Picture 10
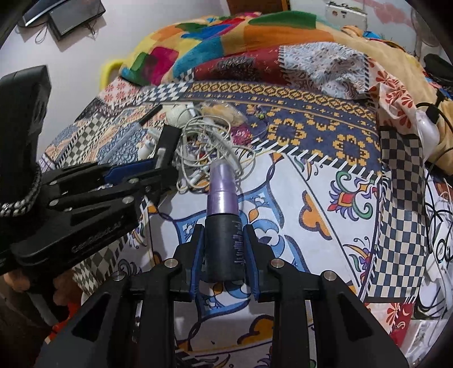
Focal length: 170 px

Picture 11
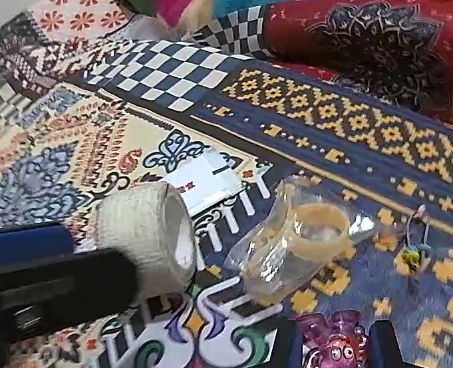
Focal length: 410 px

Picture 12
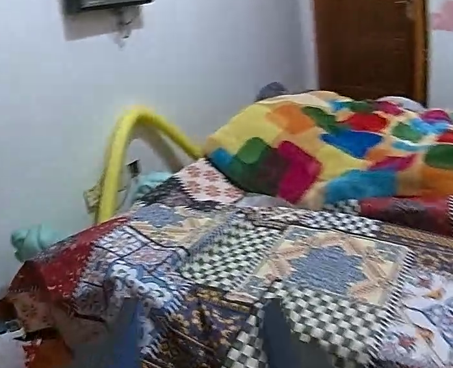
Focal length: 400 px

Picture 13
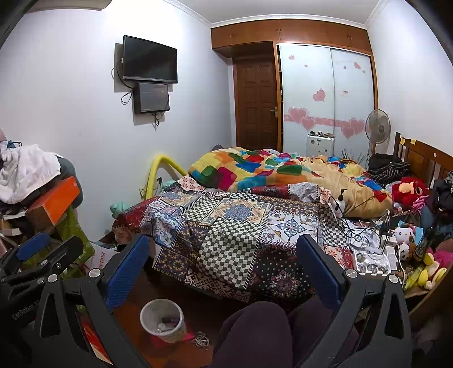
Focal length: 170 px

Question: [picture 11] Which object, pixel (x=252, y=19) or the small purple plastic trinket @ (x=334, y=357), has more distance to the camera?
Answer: Pixel (x=252, y=19).

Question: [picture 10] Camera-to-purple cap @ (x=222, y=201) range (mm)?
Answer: Approx. 117 mm.

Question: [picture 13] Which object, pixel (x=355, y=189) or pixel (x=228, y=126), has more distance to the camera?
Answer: Pixel (x=228, y=126).

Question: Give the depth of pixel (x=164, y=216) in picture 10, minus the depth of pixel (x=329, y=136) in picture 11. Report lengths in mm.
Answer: -32 mm.

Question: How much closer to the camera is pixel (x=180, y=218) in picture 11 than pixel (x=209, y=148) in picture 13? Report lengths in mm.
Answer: 2456 mm.

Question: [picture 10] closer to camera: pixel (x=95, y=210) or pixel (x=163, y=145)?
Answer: Pixel (x=95, y=210).

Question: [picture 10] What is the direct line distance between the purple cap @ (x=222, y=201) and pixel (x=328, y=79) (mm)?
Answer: Approx. 270 mm.

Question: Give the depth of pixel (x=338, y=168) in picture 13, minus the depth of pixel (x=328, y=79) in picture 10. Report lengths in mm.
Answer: 1020 mm.

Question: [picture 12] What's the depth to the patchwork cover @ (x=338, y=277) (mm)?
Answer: Approx. 613 mm.

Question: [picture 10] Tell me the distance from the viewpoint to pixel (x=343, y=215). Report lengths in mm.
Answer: Approx. 111 mm.

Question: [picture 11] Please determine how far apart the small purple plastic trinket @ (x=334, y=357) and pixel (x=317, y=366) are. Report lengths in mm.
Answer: Approx. 6 mm.

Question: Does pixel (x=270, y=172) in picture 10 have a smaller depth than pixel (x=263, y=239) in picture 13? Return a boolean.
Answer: True

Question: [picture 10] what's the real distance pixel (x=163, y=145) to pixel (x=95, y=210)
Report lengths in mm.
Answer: Approx. 91 mm.

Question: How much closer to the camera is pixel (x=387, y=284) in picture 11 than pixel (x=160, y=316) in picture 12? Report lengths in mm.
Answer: 441 mm.

